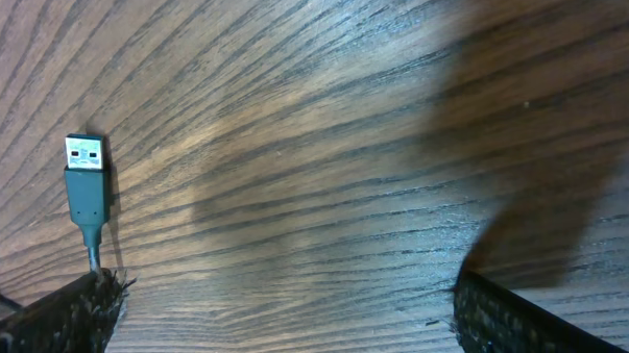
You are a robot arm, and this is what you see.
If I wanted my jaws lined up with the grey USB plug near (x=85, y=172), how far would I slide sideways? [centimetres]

8.2cm to the left

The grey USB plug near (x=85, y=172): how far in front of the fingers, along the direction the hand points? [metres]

about 0.047m

